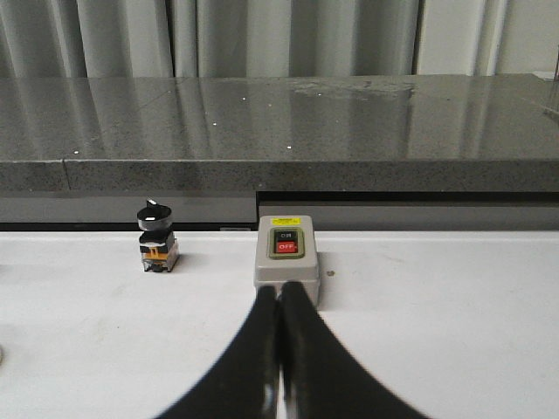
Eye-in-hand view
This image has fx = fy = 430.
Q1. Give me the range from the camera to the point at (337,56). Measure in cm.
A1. approx. 110.2cm

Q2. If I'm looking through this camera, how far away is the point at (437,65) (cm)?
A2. approx. 107.0cm

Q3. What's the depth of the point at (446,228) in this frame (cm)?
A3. approx. 53.2cm

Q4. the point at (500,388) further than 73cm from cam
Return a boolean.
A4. false

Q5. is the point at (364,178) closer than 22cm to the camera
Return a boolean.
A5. false

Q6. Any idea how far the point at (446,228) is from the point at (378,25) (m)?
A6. approx. 0.709m

